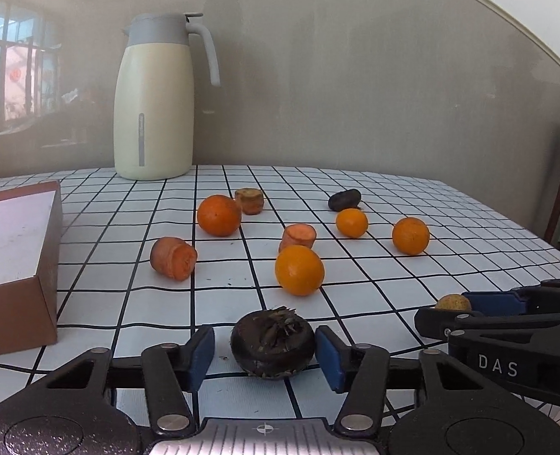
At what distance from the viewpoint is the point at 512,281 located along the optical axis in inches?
10.64

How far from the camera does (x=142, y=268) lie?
0.742ft

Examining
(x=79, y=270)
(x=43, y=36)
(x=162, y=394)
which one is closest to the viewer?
(x=162, y=394)

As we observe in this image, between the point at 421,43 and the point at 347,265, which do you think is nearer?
the point at 347,265

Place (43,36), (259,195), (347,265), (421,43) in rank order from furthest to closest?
(421,43) → (43,36) → (259,195) → (347,265)

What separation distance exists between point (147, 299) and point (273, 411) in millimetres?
114

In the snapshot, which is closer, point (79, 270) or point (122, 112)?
point (79, 270)

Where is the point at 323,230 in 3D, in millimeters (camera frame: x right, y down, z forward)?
(47, 3, 335)

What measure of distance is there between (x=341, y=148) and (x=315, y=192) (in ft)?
0.734

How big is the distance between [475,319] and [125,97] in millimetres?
482

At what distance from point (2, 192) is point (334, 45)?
0.610m

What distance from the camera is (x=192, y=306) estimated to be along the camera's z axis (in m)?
0.193

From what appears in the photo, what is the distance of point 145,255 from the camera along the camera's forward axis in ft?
0.803

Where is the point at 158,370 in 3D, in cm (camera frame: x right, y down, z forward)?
(-3.5, 4.1, 7.9)

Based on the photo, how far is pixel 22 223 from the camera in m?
0.258

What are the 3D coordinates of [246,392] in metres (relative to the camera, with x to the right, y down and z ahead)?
(-0.016, 0.079, 0.135)

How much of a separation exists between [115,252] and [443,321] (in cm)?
25.6

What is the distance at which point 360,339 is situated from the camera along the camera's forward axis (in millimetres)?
180

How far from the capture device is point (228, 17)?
49.0cm

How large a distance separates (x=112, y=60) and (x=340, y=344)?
60.9 cm

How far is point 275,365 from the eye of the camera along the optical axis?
0.133 meters

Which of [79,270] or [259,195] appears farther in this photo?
[259,195]

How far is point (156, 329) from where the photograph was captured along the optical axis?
0.168 metres
